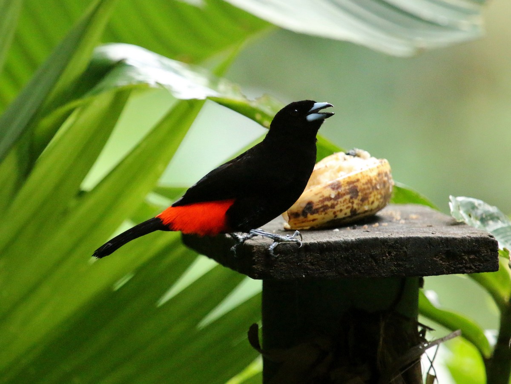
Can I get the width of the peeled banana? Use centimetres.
4.2 cm
